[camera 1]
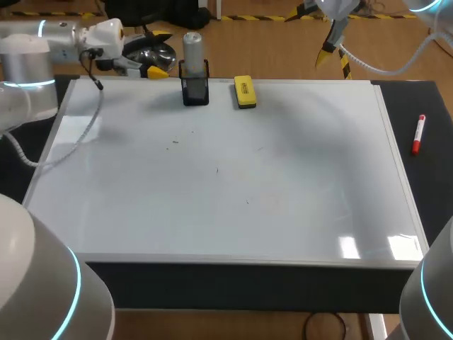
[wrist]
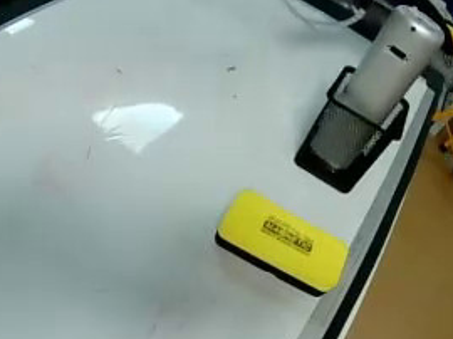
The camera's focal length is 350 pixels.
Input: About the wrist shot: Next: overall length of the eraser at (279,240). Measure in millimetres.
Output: 111 mm
